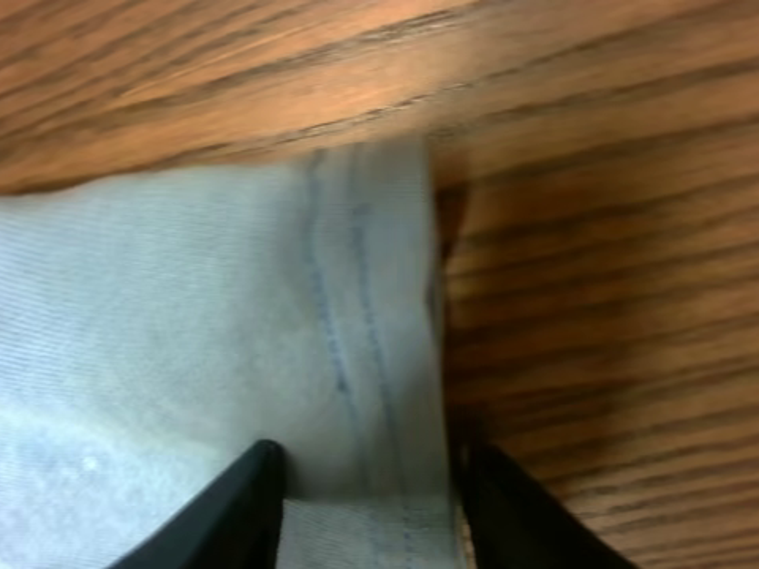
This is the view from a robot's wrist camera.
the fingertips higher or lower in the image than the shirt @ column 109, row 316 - Lower.
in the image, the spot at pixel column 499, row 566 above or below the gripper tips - Below.
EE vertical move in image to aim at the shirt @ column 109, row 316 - Up.
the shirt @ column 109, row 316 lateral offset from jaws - 4.6 cm to the left.
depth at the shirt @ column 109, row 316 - 8.9 cm.
